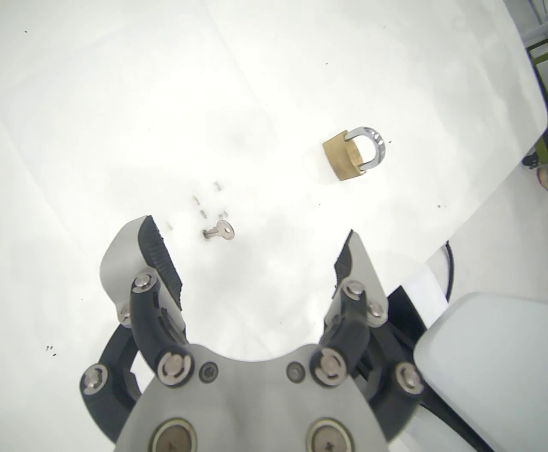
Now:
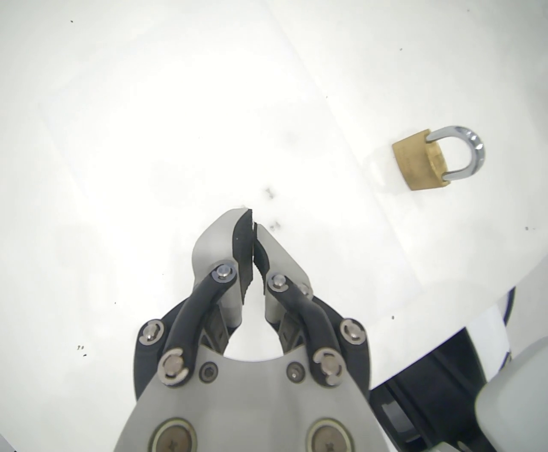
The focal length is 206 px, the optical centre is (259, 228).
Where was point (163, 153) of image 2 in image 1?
[120, 154]
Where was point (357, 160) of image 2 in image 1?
[294, 156]
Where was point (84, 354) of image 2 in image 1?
[54, 354]
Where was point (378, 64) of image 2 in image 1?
[307, 76]
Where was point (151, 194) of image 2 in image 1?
[110, 193]
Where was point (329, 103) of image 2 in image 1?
[268, 109]
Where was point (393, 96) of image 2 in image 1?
[320, 102]
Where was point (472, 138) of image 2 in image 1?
[376, 136]
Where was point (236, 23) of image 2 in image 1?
[183, 37]
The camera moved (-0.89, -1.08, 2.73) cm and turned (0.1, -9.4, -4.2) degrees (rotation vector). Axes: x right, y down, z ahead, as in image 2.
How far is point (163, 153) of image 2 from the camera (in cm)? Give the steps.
In image 1: (120, 154)
Lens distortion: small
With the camera's turn undone = (120, 154) rotated by (-0.1, 9.4, 4.2) degrees = (170, 153)
Shift in x = 170 − 163 = 7 px, too small to triangulate
Estimated depth ≈ 16.3 cm
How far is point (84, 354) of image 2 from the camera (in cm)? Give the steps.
In image 1: (54, 354)
Lens distortion: too large to triangulate
Estimated depth ≈ 17.3 cm
